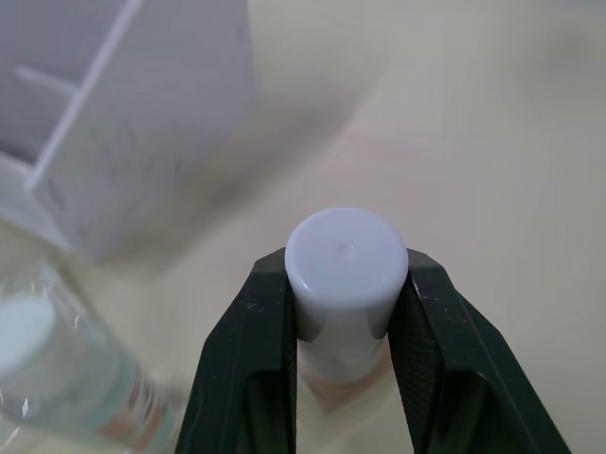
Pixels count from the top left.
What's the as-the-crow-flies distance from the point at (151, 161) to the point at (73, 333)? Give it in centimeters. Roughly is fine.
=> Around 16 cm, point to point.
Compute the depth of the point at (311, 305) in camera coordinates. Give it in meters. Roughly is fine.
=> Maybe 0.07 m.
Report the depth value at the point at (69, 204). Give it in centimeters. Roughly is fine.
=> 20 cm.
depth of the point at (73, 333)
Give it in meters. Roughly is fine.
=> That's 0.10 m.
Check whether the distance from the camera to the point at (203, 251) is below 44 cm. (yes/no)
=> Yes.
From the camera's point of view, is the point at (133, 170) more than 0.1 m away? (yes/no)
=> Yes.
